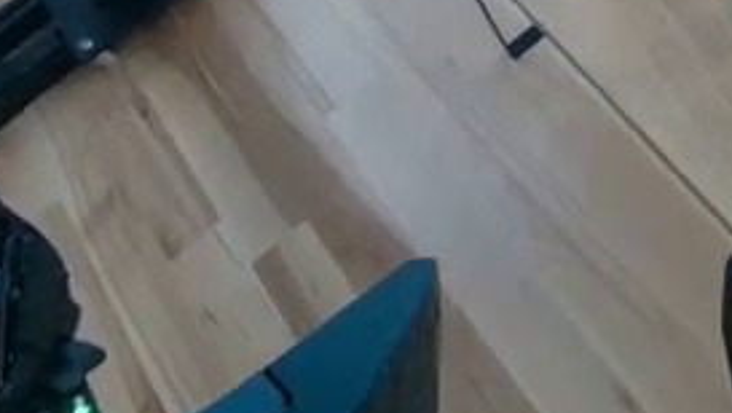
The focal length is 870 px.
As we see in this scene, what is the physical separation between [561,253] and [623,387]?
0.08 meters

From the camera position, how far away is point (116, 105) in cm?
63.7

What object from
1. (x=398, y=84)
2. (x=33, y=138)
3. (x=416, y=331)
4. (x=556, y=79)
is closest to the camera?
(x=416, y=331)

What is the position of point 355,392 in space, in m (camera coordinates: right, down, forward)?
(-0.001, 0.015, 0.072)

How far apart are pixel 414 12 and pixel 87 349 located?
11.61 inches

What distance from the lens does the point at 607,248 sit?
46.6 centimetres

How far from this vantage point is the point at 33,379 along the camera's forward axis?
344 mm

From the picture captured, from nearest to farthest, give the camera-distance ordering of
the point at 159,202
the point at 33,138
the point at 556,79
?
the point at 556,79, the point at 159,202, the point at 33,138

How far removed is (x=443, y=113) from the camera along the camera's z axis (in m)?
0.53

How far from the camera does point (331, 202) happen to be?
0.54m

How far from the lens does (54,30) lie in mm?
652

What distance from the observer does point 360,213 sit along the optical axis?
0.53 meters

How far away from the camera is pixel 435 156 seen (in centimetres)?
52.4

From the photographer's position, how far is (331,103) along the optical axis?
566mm

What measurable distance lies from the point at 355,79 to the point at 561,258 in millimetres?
183

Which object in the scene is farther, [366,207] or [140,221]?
[140,221]

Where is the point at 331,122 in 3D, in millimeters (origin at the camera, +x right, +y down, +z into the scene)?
(-20, -54, 562)

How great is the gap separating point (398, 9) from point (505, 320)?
0.22m

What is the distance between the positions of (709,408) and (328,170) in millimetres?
264

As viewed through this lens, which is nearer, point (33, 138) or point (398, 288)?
point (398, 288)

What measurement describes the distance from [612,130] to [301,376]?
0.44m

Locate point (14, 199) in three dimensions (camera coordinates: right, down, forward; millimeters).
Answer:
(-236, -6, 645)

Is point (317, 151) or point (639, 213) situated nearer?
point (639, 213)
